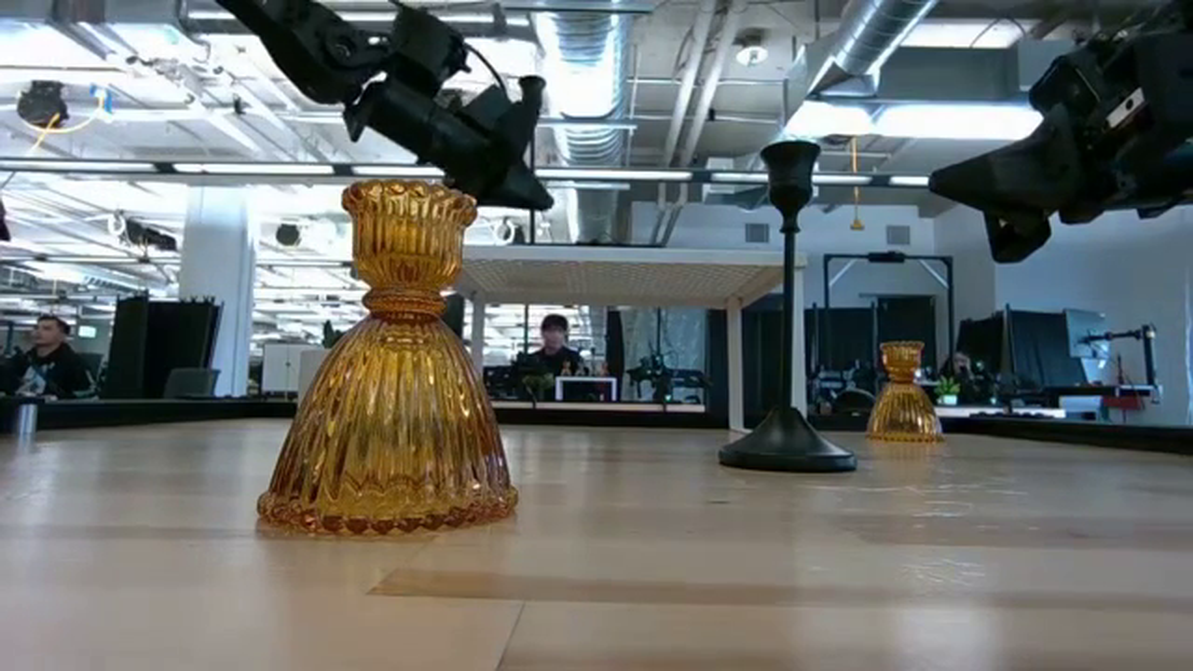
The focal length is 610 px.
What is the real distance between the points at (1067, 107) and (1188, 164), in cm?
7.9
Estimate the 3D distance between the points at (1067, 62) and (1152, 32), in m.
0.042
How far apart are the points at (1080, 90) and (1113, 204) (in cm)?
7.9
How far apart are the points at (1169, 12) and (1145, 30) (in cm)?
5.4
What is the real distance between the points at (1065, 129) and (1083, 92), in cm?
5.2
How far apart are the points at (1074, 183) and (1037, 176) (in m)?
0.028
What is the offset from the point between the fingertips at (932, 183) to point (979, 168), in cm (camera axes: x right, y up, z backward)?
2.3, 0.6, 1.4
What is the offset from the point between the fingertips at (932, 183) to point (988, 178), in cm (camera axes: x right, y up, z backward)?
2.7, -0.1, 1.8
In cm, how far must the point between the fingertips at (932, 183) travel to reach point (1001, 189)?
4.0
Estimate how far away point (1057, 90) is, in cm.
41.5
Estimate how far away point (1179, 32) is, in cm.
39.3
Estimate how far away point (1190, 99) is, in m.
0.307
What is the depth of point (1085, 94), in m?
0.395
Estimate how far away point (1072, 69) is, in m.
0.397
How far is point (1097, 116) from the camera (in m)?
0.369
